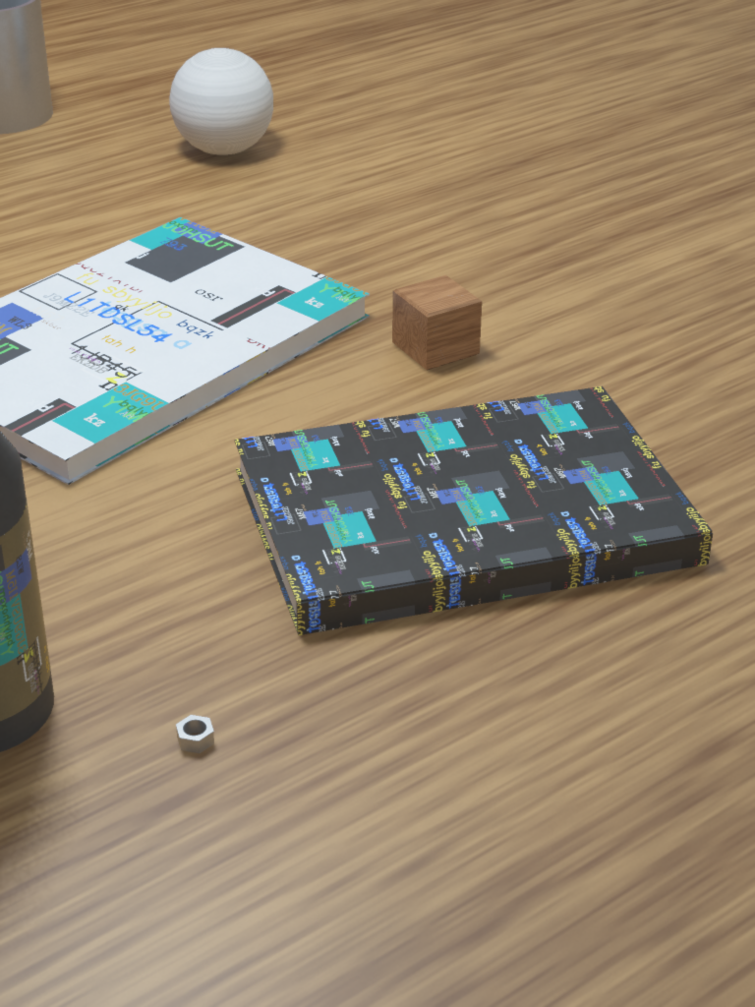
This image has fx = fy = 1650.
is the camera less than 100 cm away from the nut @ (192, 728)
Yes
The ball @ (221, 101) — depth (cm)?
102.8 cm
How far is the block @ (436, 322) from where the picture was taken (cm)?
83.5 cm
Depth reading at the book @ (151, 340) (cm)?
84.5 cm
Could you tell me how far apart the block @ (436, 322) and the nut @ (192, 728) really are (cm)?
29.2 cm
